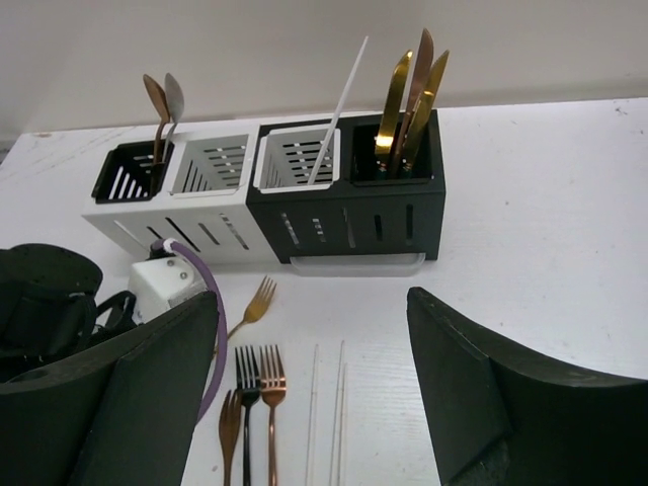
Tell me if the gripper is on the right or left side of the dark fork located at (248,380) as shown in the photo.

Right

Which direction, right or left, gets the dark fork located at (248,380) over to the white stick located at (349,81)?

Right

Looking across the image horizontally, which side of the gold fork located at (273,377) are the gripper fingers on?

Right

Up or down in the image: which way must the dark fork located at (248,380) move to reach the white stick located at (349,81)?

Up

